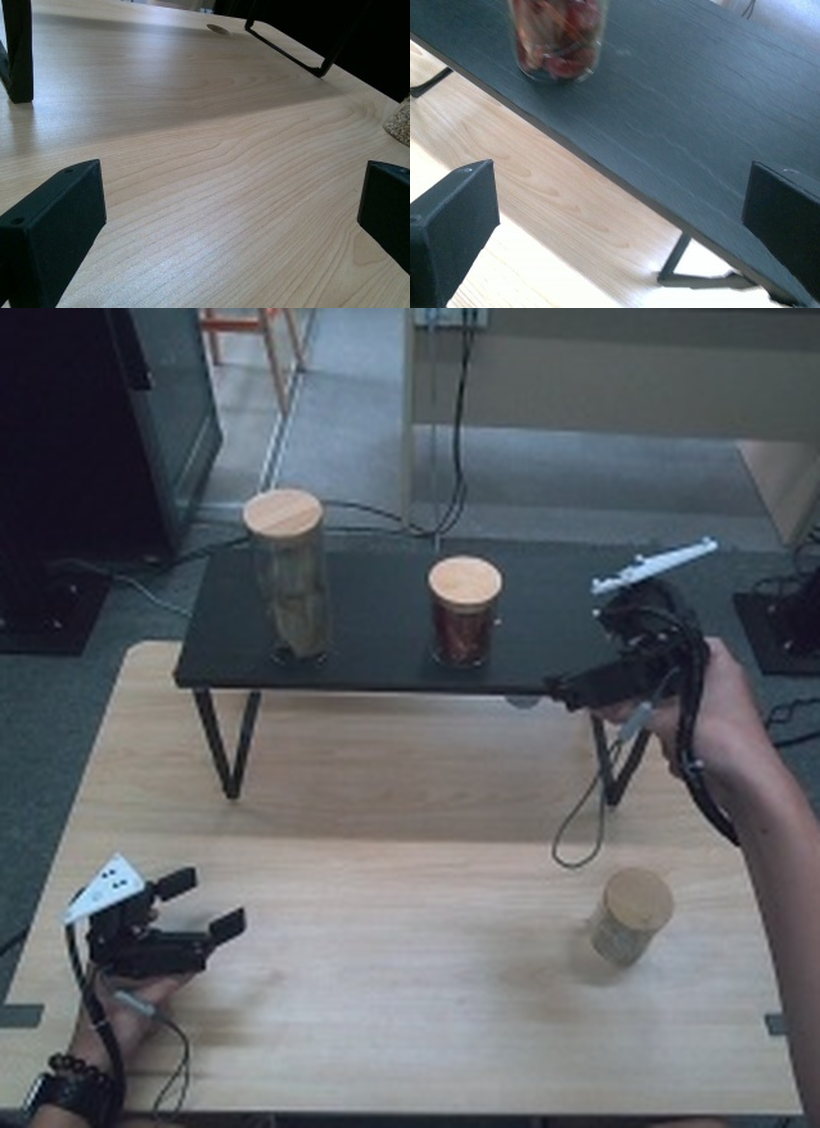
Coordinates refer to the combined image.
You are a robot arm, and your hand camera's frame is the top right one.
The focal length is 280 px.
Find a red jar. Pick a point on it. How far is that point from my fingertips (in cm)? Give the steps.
Where the fingertips would meet: at (618, 170), depth ≈ 11.2 cm
Red jar: at (559, 39), depth ≈ 16.5 cm
Ahead = object depth − fingertip depth = 16.5 − 11.2 = 5.3 cm
Right of the fingertips ≈ -3.1 cm
Down from the fingertips ≈ -7.5 cm
Distance = √(ahead² + right² + down²) = √(5.3² + (-3.1)² + (-7.5)²) = 9.7 cm
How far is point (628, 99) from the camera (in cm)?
19.9
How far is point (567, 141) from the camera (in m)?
0.185
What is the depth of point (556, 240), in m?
0.366
